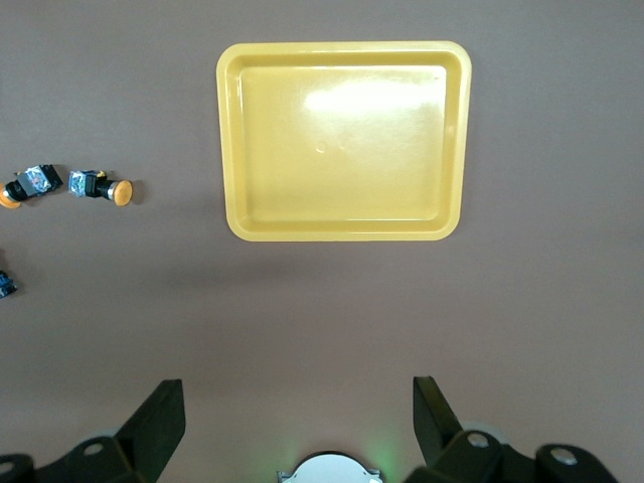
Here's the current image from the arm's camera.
Say whether the yellow tray at 342,141 sits closer to the lens than the spot at 392,438 does.
(A) No (B) Yes
(B) Yes
How far into the scene is the yellow buttons at 30,183, counting from the camera?
(A) 956 millimetres (B) 546 millimetres (C) 1672 millimetres (D) 2927 millimetres
(B) 546 millimetres
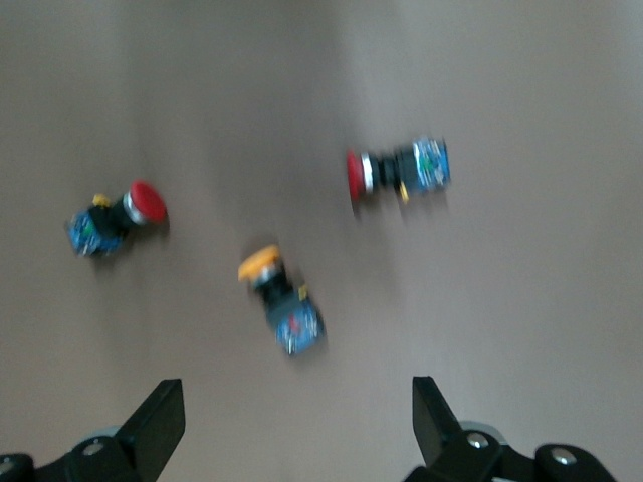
How far into the scene is the yellow-capped button at 280,295, counting from the camera?
(A) 1340 millimetres (B) 497 millimetres (C) 816 millimetres (D) 302 millimetres
(D) 302 millimetres
